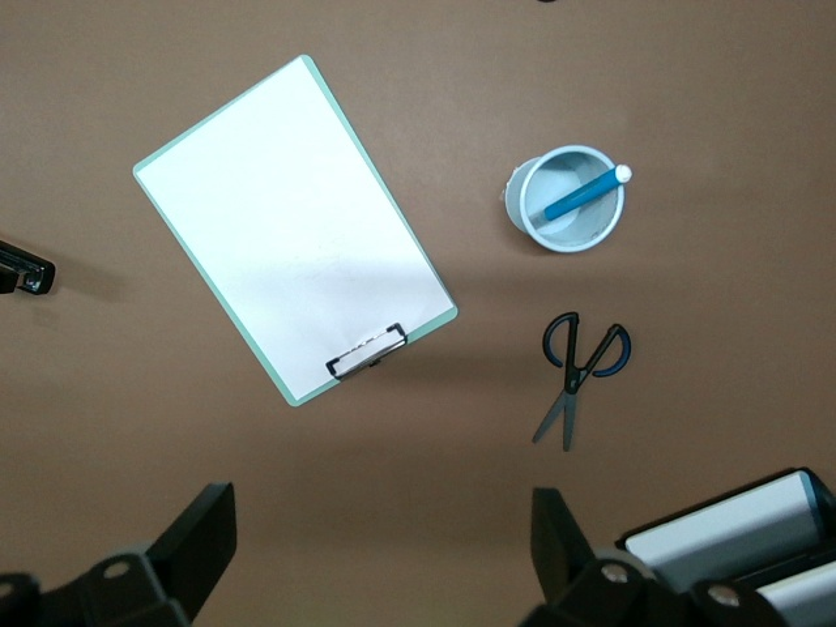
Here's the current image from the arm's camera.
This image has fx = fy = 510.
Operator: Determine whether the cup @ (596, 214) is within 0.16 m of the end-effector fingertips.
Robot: no
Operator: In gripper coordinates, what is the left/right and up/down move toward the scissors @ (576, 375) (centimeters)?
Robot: 18.8 cm to the right / 5.3 cm down
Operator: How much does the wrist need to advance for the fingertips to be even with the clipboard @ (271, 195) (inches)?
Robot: about 15.2 in
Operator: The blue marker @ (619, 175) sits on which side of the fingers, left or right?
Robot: right
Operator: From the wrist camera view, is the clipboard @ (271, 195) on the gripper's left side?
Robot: yes
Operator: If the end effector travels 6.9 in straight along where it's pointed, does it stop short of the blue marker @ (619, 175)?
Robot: yes
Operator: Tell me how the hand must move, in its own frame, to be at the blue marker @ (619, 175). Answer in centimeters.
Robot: 17.5 cm to the right / 14.5 cm up / 26.4 cm forward
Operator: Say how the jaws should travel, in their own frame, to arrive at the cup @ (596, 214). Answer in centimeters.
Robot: 17.9 cm to the right / 11.8 cm up / 32.5 cm forward
